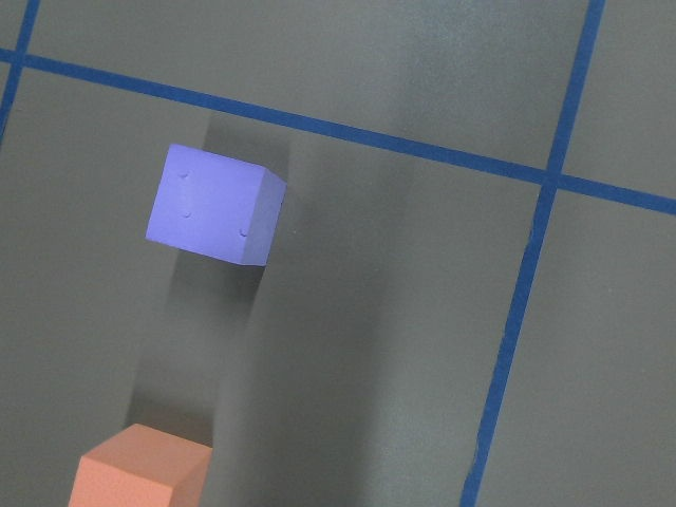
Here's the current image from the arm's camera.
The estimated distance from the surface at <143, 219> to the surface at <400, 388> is 21.9 centimeters.
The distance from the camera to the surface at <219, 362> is 34.5 centimeters.
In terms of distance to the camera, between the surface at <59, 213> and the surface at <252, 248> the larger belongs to the surface at <59, 213>.
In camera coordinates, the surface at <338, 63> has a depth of 34.4 centimeters.
